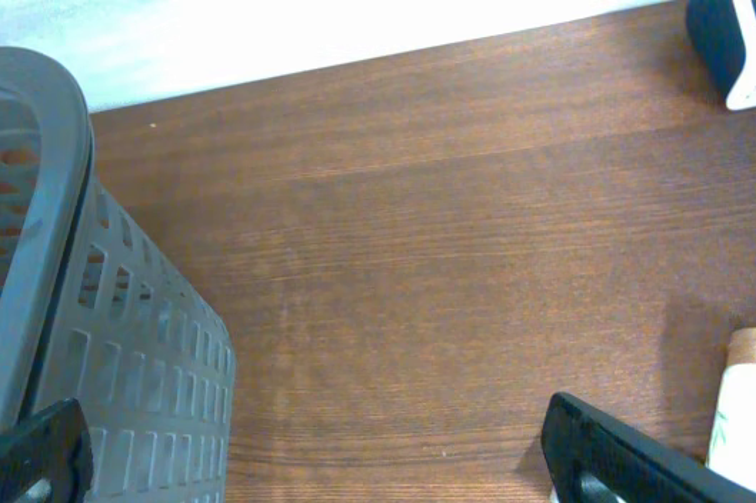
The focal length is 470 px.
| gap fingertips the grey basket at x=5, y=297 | 108 mm. |
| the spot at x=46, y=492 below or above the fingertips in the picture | Below. |
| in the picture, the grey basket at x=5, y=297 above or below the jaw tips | Above. |
